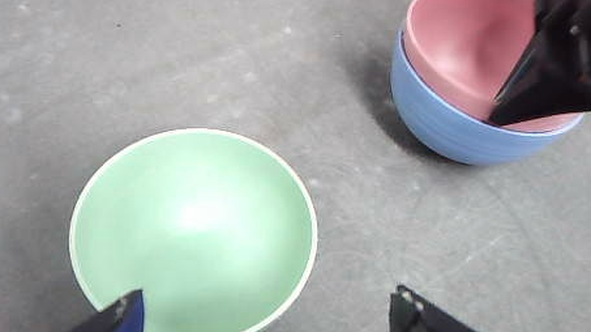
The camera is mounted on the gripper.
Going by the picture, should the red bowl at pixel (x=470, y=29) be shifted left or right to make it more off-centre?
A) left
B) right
B

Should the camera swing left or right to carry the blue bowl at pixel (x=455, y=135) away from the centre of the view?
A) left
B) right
A

